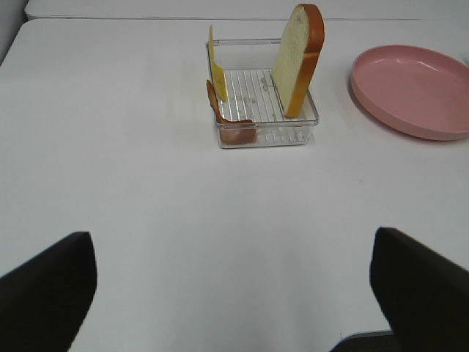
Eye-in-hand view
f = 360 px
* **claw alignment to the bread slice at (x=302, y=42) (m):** right by 0.093, then up by 0.049
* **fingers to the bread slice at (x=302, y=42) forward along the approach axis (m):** 0.381
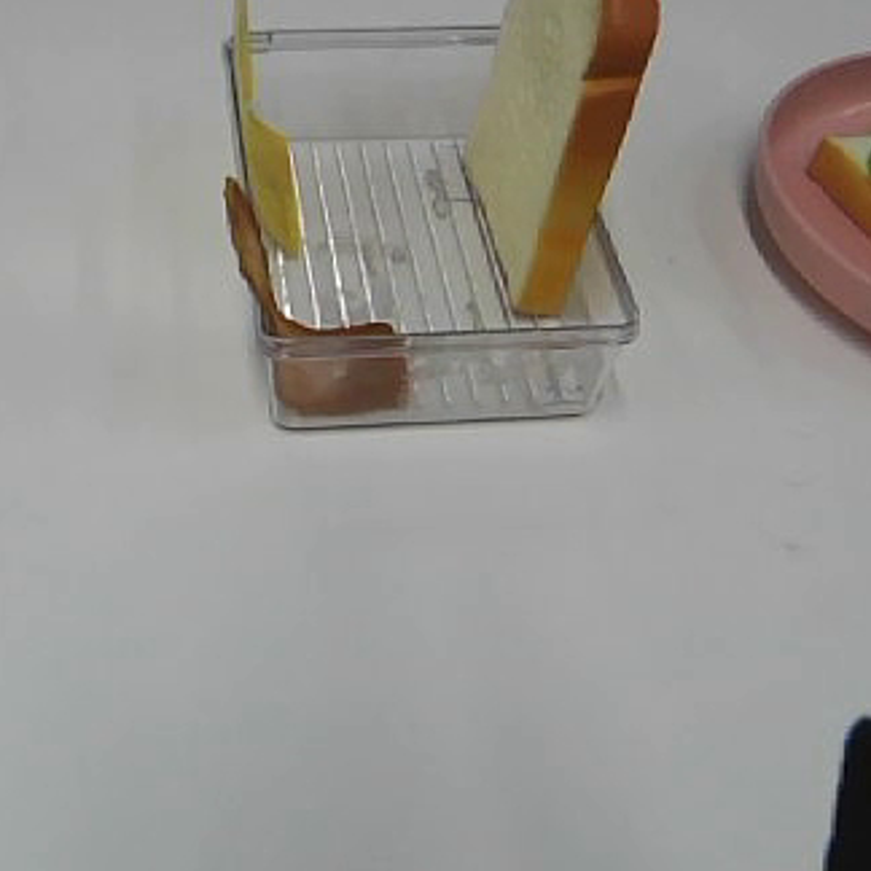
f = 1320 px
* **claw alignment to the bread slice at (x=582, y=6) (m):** right by 0.094, then up by 0.059
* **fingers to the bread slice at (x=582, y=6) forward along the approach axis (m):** 0.382
